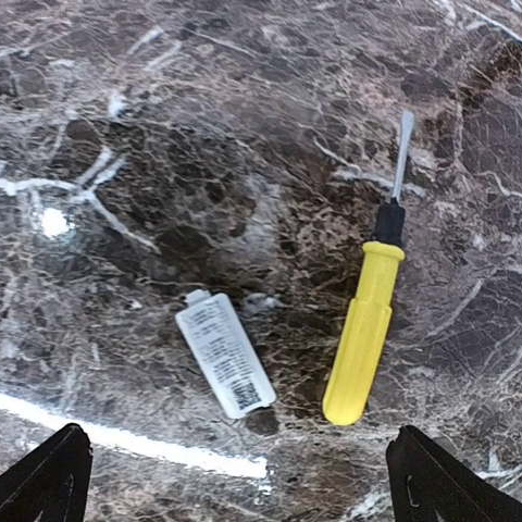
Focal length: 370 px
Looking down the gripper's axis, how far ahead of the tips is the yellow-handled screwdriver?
2.3 inches
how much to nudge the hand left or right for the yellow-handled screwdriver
right: 2.1 inches
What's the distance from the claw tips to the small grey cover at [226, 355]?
2.6 inches
